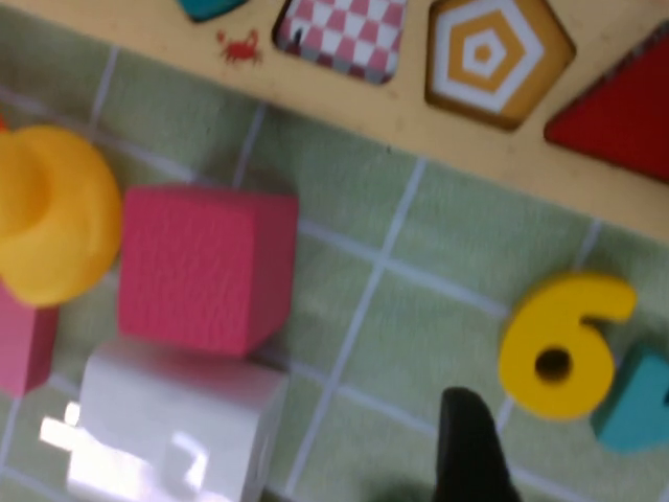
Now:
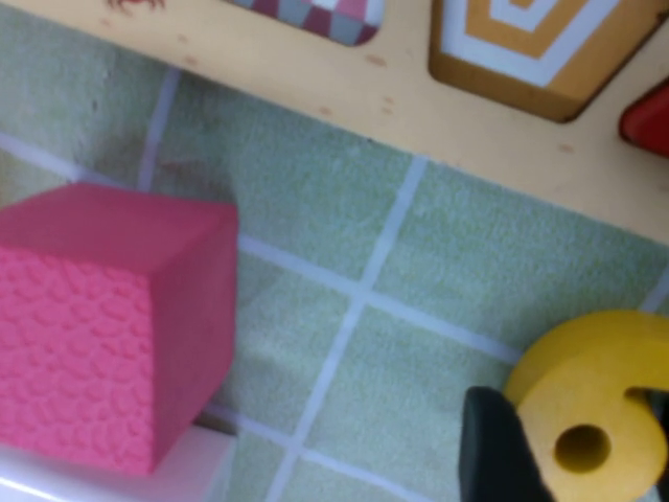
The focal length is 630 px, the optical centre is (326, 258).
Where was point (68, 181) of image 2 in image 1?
[184, 181]
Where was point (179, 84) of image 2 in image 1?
[265, 115]
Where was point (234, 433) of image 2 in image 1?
[287, 371]
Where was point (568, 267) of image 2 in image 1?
[523, 235]
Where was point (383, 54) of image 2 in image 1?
[396, 91]
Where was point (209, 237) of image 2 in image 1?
[281, 206]
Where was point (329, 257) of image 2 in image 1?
[359, 233]
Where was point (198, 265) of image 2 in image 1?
[274, 219]
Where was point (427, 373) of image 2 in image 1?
[428, 320]
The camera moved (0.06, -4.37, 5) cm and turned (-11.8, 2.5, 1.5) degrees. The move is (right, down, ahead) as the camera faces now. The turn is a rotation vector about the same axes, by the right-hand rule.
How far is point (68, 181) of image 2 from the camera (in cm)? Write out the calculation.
Match in image 1: (184, 181)
Lens distortion: small
With the camera's turn undone = (184, 181) rotated by (11.8, -2.5, -1.5) degrees = (143, 47)
Disparity in y = 47 - 181 = -134 px
Pixels from centre = 47 - 258 = -211 px
Depth = (focal length * move down - pixels from centre * move ahead) / disparity = (630 * (-4.37) - (-211) * 5) / (-134) = (-2753.1 - (-1055)) / (-134) = -1698.1 / (-134) = 12.7 cm
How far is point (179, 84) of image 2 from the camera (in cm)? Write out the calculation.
Match in image 1: (265, 115)
Lens distortion: small
With the camera's turn undone = (265, 115) rotated by (11.8, -2.5, -1.5) degrees = (226, -29)
Disparity in y = -29 - 84 = -113 px
Pixels from centre = -29 - 258 = -287 px
Depth = (focal length * move down - pixels from centre * move ahead) / disparity = (630 * (-4.37) - (-287) * 5) / (-113) = (-2753.1 - (-1435)) / (-113) = -1318.1 / (-113) = 11.7 cm
